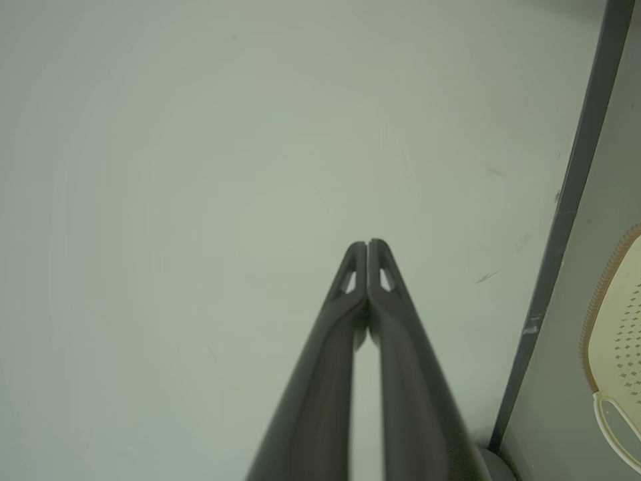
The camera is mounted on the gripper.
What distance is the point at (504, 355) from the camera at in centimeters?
84.3 cm
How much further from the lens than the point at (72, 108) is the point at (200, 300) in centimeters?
21.0 cm
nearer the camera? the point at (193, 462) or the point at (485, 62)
the point at (485, 62)
